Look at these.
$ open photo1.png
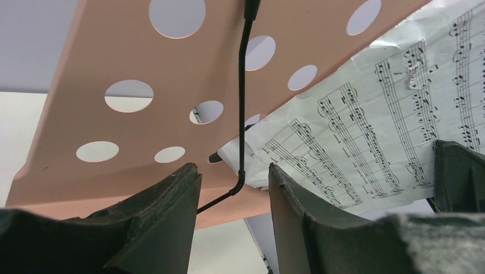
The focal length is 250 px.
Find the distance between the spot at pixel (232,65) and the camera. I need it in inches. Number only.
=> 4.6
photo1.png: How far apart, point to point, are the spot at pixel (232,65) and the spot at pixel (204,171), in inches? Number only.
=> 4.4
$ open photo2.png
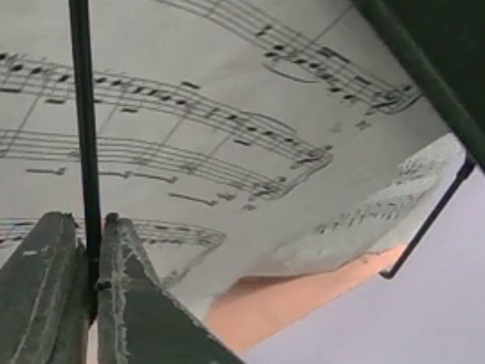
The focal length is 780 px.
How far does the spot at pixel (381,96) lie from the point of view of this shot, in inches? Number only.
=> 7.6
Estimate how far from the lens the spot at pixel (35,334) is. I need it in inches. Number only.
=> 3.4
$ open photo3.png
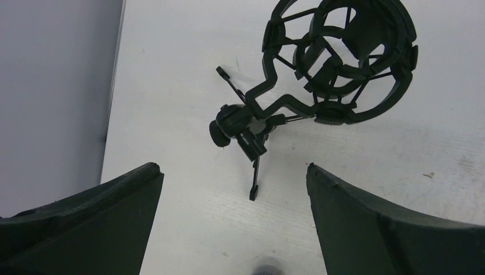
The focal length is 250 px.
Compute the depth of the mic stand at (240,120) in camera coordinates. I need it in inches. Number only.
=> 5.7
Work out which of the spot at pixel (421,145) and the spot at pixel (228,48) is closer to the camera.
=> spot at pixel (421,145)
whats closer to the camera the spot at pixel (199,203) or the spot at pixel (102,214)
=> spot at pixel (102,214)
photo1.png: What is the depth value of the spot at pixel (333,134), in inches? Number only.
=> 7.6
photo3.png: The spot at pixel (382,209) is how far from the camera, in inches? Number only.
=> 3.1
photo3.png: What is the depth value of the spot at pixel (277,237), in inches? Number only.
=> 13.3
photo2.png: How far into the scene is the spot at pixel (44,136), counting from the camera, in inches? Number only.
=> 6.0
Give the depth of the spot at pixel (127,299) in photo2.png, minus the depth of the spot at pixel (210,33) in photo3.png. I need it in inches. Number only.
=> -9.7
